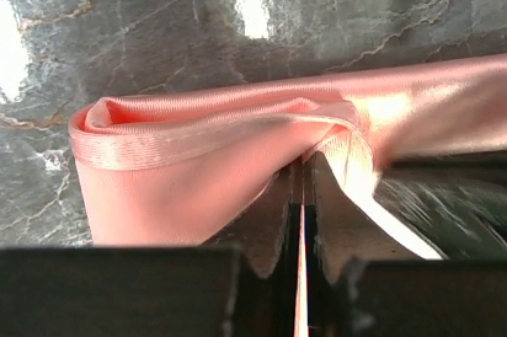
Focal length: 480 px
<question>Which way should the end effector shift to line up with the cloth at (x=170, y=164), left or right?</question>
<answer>left</answer>
